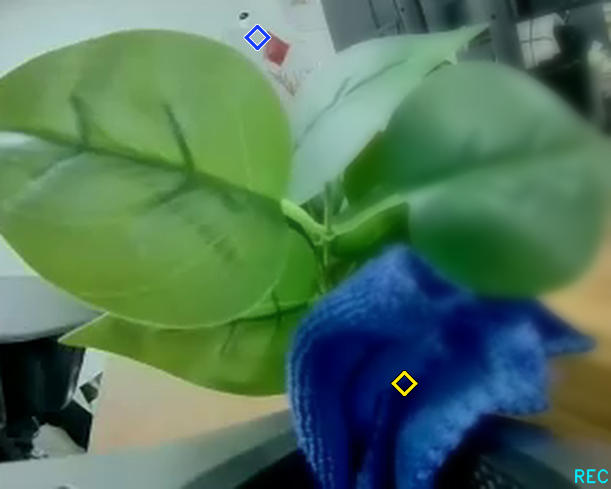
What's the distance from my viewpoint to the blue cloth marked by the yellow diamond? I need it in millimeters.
Approximately 60 mm.
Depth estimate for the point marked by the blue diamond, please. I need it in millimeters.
Approximately 1526 mm.
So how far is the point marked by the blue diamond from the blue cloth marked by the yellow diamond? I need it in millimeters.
Approximately 1843 mm.
